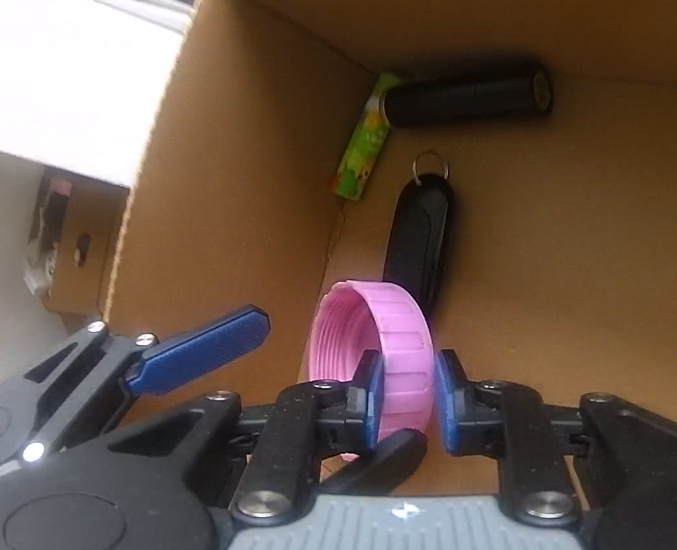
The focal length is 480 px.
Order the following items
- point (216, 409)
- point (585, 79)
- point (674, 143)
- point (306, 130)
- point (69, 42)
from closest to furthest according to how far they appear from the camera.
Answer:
1. point (216, 409)
2. point (674, 143)
3. point (585, 79)
4. point (306, 130)
5. point (69, 42)

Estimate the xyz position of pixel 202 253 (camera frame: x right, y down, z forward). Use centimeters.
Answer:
(-6.3, -0.9, 21.7)

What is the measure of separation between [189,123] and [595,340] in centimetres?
18.8

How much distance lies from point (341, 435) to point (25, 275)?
3.973 feet

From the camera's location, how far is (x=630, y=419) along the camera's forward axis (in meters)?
0.073

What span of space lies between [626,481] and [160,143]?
19.5 cm

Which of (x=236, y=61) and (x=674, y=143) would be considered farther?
(x=236, y=61)

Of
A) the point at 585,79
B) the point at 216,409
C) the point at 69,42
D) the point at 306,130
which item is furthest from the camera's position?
the point at 69,42

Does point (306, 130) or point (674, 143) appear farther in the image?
point (306, 130)

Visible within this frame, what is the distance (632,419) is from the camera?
73mm

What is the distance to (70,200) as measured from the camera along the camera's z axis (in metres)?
0.920

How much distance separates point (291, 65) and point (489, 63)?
0.093 meters

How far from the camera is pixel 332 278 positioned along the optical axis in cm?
27.2

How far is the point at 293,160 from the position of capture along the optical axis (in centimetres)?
23.6

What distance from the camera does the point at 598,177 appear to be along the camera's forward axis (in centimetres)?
17.0

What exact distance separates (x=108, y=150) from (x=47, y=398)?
0.746 m

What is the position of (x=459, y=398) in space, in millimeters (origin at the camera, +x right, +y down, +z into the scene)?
(25, 27, 99)

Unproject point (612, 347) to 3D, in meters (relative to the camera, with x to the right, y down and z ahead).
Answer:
(0.102, 0.029, 0.160)

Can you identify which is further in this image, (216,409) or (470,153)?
(470,153)

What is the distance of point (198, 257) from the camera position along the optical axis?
0.216m

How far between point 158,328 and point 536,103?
0.627 feet

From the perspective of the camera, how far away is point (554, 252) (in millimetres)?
182

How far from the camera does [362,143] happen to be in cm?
24.3
